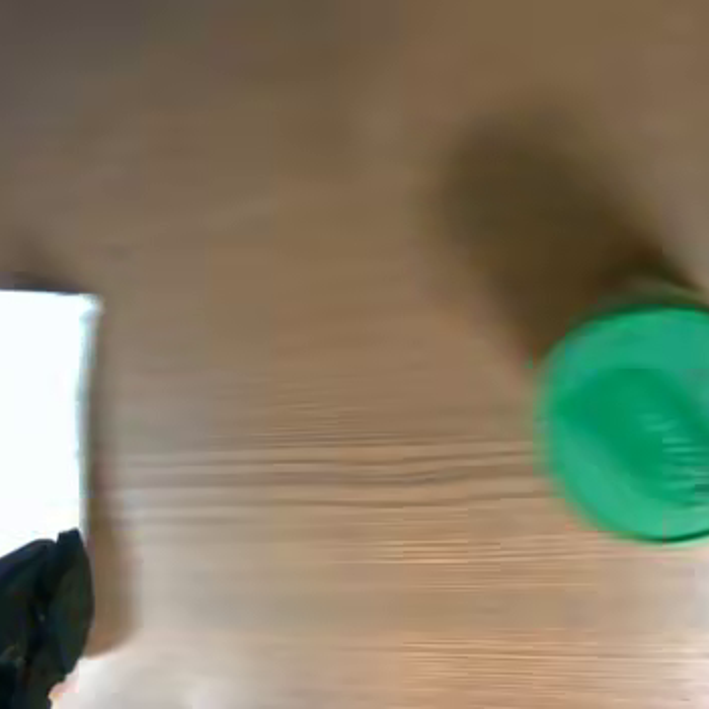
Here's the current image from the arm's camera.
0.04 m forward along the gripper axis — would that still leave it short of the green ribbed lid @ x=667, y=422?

yes

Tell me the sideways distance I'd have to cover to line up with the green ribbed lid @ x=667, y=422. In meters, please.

0.069 m to the right

